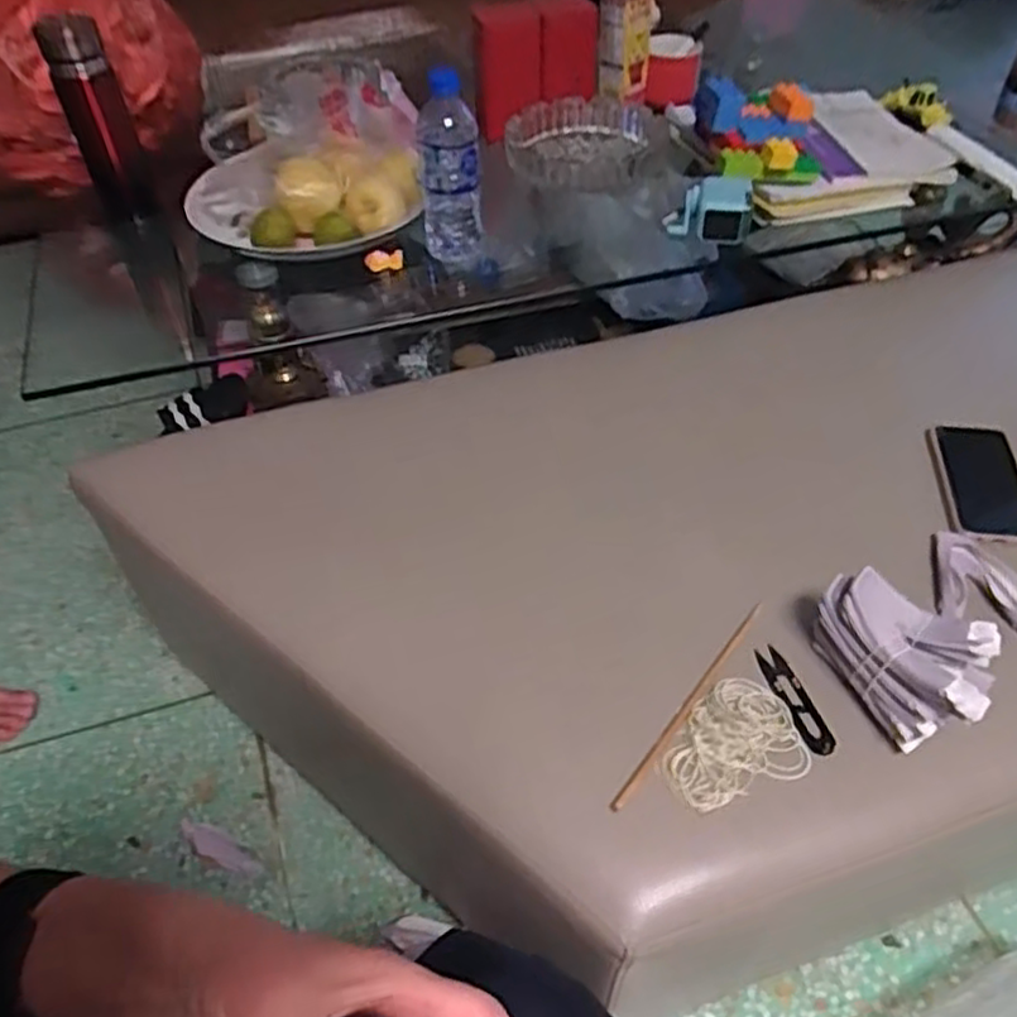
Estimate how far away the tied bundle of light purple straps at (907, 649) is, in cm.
62.8
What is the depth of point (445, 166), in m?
0.883
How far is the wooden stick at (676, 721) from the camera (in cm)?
64.8
